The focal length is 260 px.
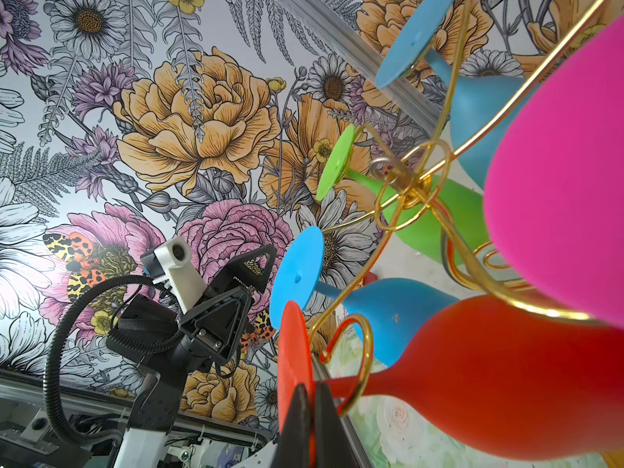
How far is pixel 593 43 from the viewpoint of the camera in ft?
0.22

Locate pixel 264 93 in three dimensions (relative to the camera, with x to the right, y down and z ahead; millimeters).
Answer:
(-113, -308, 633)

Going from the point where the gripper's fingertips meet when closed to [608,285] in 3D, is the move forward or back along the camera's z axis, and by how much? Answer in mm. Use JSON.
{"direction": "back", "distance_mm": 47}

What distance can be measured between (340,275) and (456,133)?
0.56 meters

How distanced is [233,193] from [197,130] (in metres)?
0.15

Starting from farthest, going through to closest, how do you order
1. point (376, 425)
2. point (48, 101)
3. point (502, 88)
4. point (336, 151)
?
point (48, 101) > point (376, 425) > point (336, 151) > point (502, 88)

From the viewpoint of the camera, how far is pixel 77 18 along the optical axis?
526 mm

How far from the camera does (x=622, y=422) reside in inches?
3.99

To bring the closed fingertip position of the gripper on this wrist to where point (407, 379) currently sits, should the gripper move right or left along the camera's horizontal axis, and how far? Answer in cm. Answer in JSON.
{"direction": "right", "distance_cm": 4.3}

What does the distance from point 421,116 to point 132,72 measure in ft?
2.28

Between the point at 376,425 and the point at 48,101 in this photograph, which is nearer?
the point at 376,425

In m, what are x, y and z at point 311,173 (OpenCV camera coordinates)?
(-0.002, -0.145, 0.692)

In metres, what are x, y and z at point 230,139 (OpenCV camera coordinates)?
(-0.194, -0.207, 0.629)

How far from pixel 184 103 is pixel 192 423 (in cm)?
75.3

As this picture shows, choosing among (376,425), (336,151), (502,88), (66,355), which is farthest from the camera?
(66,355)

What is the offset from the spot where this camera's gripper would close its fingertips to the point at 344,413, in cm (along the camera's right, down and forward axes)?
(1.2, 1.3, 1.0)

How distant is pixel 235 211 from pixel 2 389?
2.046 feet

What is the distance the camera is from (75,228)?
1.893ft

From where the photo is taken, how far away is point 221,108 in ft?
2.02

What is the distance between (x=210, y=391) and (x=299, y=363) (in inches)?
29.74

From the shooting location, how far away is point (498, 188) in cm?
7.3

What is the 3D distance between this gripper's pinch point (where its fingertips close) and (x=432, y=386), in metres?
0.06

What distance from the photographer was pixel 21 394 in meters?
0.57

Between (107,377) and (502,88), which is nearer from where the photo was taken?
(502,88)

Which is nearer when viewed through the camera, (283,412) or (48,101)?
(283,412)

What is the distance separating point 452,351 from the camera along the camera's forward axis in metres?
0.12

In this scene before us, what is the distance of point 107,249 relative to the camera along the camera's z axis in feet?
1.96
